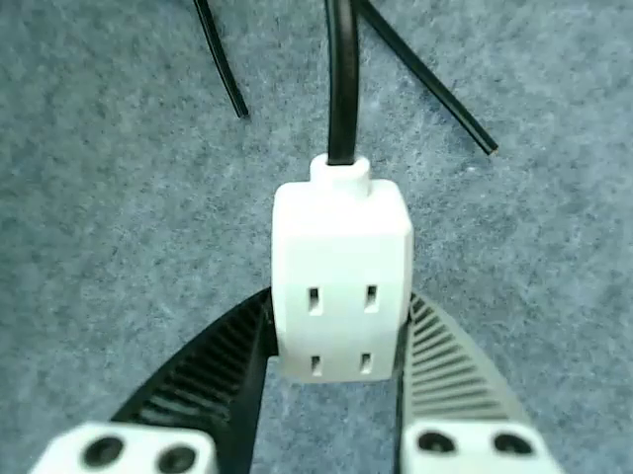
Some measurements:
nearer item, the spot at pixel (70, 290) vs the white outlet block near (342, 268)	the white outlet block near (342, 268)
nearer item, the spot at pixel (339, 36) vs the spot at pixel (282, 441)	the spot at pixel (339, 36)
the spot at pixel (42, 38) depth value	165 millimetres
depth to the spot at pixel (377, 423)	176 millimetres
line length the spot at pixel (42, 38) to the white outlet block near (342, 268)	147 millimetres
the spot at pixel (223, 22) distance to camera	157 millimetres
